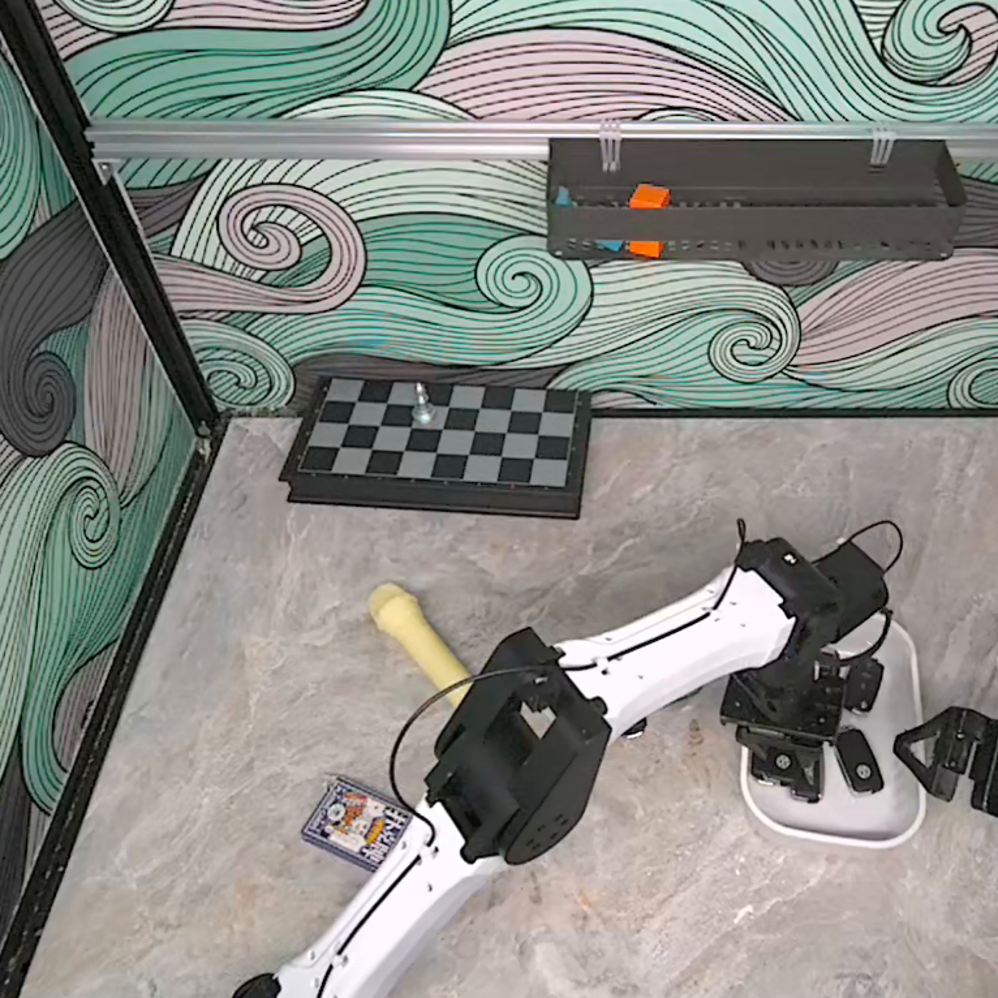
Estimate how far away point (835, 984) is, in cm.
80.2
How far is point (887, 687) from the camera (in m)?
0.976
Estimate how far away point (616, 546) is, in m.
1.104
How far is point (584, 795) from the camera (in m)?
0.584
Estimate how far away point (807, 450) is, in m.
1.205
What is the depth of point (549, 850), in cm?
61.2
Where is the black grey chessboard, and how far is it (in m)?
(365, 441), 1.155 m
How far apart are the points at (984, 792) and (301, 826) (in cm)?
59.7
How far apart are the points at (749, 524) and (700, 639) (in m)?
0.502
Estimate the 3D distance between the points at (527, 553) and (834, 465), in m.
0.401
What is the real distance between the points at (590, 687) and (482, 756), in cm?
8.5
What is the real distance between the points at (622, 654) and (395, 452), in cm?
62.4
